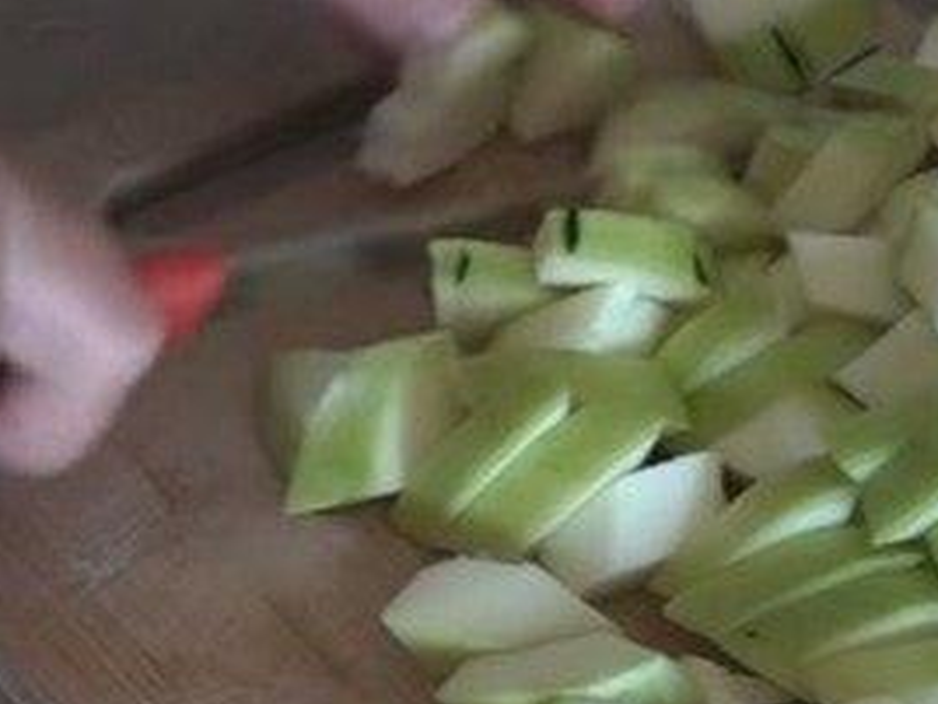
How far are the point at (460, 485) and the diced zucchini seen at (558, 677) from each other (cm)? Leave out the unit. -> 5.2
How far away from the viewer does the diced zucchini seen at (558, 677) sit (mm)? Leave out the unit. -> 951
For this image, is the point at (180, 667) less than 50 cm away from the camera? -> no
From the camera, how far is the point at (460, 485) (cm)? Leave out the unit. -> 98.6
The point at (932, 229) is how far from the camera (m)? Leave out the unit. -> 1.015
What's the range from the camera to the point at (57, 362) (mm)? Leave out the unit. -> 949
